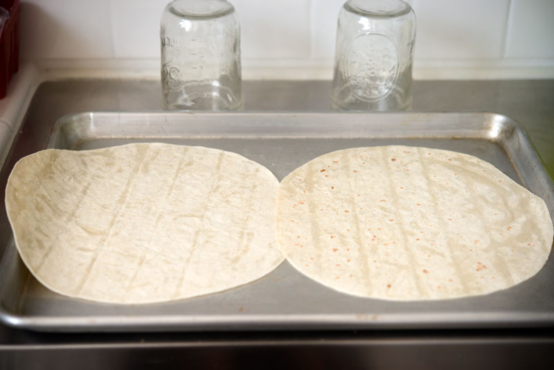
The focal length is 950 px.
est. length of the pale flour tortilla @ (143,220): 22.5 cm
